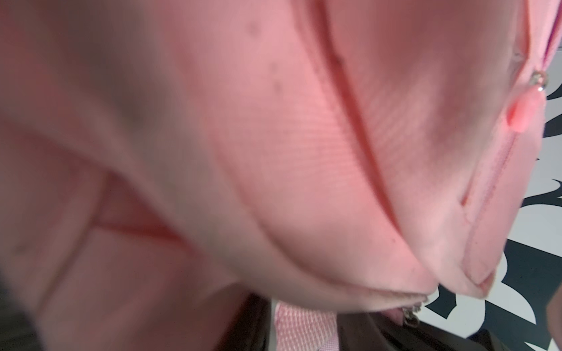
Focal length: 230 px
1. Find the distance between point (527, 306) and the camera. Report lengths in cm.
50.3 cm
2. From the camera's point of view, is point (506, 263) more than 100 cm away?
no
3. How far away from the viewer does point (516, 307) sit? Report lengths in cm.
51.5 cm
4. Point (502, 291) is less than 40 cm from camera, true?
no
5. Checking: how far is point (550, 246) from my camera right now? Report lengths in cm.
48.6 cm
